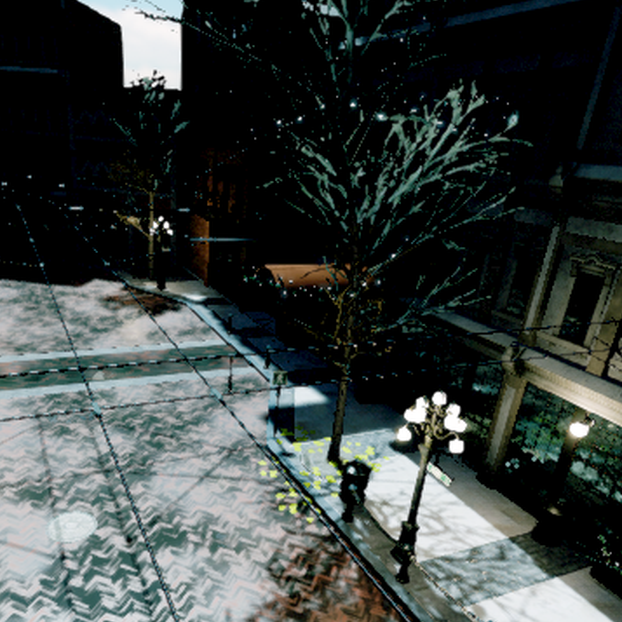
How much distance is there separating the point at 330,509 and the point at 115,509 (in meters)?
4.83

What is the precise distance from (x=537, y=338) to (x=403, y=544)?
5.55 meters

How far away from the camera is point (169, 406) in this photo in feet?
54.7

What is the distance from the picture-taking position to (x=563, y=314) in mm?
12505

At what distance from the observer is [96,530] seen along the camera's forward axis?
35.2ft

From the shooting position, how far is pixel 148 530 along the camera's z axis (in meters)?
10.9

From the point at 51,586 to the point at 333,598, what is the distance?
524 centimetres

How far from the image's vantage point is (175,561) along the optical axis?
33.3 ft

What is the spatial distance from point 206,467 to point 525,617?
771 centimetres

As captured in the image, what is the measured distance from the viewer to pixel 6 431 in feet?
46.4

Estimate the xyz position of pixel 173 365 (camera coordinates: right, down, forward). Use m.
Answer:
(-5.07, 2.05, 19.95)

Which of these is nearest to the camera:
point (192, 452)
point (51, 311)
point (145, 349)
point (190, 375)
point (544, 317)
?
point (544, 317)

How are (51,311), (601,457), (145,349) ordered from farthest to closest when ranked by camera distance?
1. (51,311)
2. (145,349)
3. (601,457)

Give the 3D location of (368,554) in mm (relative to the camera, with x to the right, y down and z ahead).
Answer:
(1172, 4997, 10892)

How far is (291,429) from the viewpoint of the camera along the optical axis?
15831mm

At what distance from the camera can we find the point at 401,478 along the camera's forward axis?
549 inches

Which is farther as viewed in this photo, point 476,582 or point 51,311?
point 51,311

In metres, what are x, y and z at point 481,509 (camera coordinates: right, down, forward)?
(3.98, 4.73, 13.02)

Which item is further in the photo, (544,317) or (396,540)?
(544,317)

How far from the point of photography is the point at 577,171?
1193cm

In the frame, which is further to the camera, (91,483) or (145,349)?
(145,349)

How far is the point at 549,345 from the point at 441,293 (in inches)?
146

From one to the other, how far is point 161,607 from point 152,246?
24.8 m
